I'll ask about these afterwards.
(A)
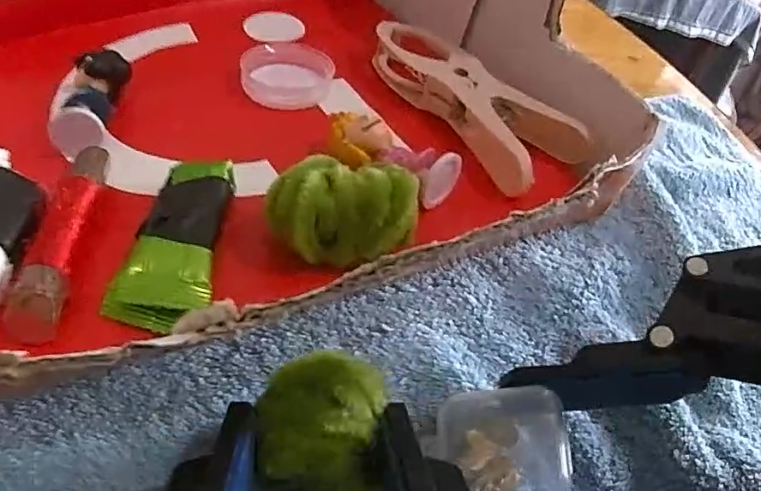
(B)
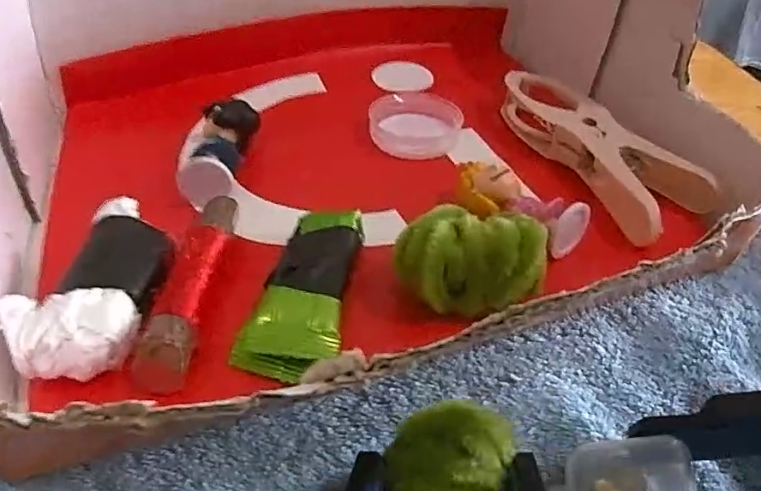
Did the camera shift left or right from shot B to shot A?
Right
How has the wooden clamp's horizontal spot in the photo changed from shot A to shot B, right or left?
Right
